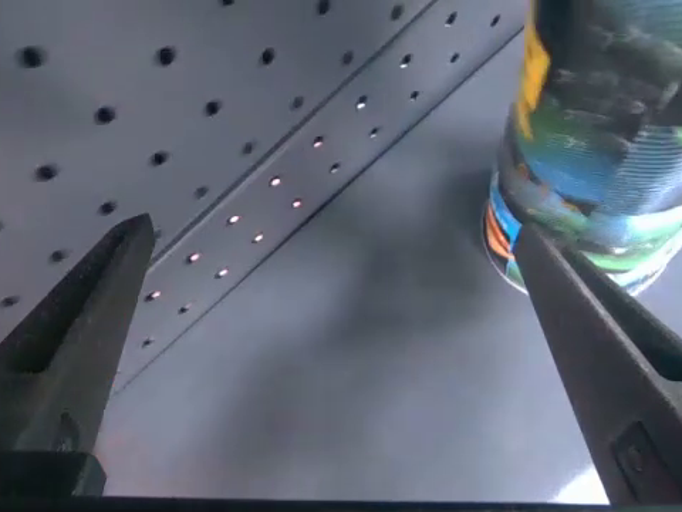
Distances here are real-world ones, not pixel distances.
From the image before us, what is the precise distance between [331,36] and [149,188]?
0.088 m

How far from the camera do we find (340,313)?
21.2cm

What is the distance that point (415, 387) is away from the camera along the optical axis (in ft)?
0.631

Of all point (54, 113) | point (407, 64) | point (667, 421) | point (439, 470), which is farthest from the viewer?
point (407, 64)

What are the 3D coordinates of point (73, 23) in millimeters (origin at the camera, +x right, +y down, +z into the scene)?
(-70, -61, 117)

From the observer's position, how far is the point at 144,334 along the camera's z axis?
0.719ft

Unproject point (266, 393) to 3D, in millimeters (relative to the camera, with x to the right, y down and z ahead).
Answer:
(-33, 62, 208)

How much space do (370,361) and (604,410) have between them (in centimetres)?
11.7

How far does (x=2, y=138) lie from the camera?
0.123 m

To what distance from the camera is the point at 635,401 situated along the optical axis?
8.2cm

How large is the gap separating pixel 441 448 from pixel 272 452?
0.070 meters

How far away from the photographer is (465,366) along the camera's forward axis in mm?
190

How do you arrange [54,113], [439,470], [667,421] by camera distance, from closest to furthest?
[667,421], [54,113], [439,470]

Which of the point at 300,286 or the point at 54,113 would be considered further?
the point at 300,286

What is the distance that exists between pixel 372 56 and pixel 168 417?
0.187 metres

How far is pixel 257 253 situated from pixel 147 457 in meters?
0.110

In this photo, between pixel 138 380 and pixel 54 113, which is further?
pixel 138 380

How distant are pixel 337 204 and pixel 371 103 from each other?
5.0cm

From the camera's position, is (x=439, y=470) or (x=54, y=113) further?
(x=439, y=470)

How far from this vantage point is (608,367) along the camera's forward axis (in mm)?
90

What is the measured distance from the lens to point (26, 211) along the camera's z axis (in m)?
0.142

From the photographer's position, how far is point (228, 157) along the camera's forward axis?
182 mm

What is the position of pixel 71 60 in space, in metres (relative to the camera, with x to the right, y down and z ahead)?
(-0.073, -0.054, 0.123)
